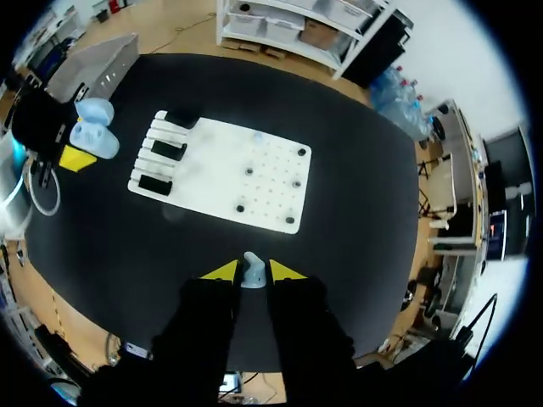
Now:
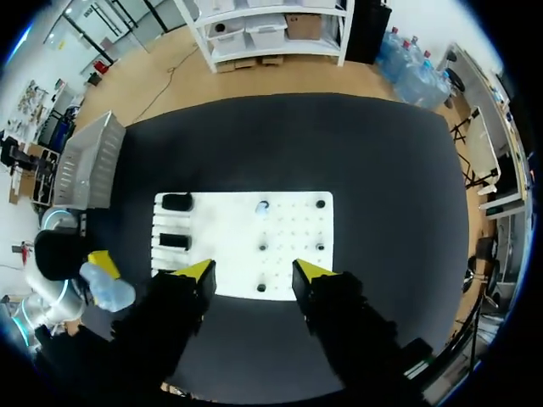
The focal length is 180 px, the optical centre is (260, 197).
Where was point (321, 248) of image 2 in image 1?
[297, 184]
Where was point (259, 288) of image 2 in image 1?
[238, 208]
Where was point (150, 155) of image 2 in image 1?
[161, 80]
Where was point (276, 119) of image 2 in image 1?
[280, 86]
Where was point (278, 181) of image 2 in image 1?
[271, 128]
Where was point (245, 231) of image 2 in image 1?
[235, 155]
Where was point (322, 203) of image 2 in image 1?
[303, 151]
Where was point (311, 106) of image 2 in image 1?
[309, 88]
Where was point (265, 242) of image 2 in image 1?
[252, 168]
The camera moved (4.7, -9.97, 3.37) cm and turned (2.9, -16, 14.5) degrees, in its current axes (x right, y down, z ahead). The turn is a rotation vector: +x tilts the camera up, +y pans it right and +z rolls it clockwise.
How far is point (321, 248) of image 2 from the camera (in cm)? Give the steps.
Same point in image 1: (297, 184)
Lens distortion: small
With the camera's turn undone = (297, 184) rotated by (-2.9, 16, -14.5) degrees = (349, 176)
Shift in y = 176 − 248 = -72 px
Pixels from centre = 176 − 197 = -21 px
Depth = (focal length × move down − pixels from centre × move ahead) / shift = (180 × (-9.97) − (-21) × 3.37) / (-72) = (-1794.6 − (-70.77)) / (-72) = -1723.83 / (-72) = 23.9 cm
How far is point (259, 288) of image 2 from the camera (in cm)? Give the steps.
Same point in image 1: (238, 208)
Lens distortion: too large to triangulate
Depth ≈ 22.7 cm
